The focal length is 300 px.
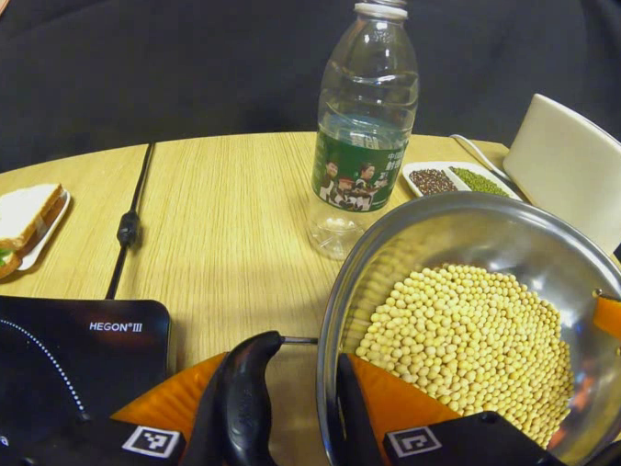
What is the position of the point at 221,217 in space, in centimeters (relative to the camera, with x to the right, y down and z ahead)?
(-8.6, -1.7, 27.2)

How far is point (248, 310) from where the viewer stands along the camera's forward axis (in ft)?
0.66

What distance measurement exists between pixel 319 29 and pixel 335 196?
0.943 feet

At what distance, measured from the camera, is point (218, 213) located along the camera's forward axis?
0.28m

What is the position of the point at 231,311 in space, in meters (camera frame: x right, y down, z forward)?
(-0.057, 0.065, 0.199)

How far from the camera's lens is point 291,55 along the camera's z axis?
31.8cm

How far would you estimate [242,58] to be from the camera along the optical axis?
1.002 ft

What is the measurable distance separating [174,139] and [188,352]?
1.210ft

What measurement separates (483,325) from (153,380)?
228mm

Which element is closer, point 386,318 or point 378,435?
point 378,435

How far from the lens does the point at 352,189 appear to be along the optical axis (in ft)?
0.63

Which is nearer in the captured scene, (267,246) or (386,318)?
(386,318)

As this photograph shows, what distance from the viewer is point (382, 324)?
19.0 centimetres

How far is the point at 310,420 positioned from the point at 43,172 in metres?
0.50

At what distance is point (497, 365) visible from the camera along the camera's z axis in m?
0.16

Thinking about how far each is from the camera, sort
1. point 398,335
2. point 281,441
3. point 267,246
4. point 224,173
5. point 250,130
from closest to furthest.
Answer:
point 281,441, point 398,335, point 267,246, point 224,173, point 250,130

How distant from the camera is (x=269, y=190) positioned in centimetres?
31.1

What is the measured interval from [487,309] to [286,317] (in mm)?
164

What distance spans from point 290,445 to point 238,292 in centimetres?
13.3

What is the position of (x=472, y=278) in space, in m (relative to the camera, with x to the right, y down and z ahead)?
(0.141, 0.044, 0.220)

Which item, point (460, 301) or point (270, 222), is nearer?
point (460, 301)

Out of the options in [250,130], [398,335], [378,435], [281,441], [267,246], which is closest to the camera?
[378,435]

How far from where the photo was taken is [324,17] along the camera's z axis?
0.28 meters
